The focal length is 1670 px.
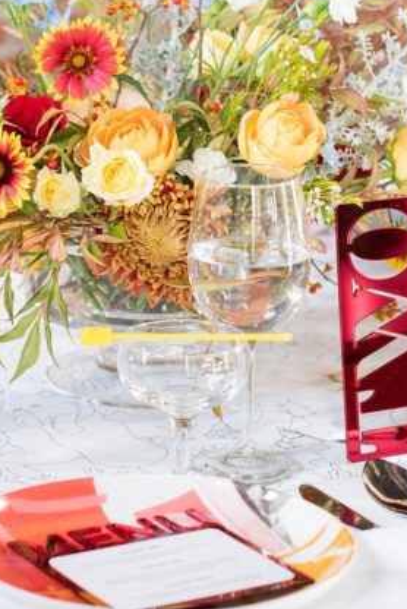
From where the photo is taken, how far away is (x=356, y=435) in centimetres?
140

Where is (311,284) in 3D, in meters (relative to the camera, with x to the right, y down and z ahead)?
(0.10, -0.02, 1.62)

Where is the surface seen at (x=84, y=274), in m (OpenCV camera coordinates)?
(-0.11, -0.03, 1.52)

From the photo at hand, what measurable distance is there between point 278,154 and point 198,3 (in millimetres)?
176

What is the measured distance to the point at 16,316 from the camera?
1493 millimetres

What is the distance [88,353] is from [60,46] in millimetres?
361

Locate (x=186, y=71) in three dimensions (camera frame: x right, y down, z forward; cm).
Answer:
(-2, -21, 151)

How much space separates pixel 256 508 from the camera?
118cm

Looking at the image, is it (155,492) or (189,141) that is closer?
(155,492)

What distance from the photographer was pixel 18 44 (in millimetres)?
3300

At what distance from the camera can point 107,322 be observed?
152 centimetres

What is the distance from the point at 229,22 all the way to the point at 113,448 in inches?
16.2

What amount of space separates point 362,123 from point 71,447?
0.39 metres

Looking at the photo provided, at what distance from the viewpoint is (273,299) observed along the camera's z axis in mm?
1325

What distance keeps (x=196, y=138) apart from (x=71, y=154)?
12cm

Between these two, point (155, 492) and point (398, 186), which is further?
point (398, 186)

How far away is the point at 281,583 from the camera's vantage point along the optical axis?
1.07m

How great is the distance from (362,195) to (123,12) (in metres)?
0.27

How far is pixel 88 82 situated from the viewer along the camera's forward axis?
4.61ft

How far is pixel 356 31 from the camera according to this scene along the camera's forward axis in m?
1.52
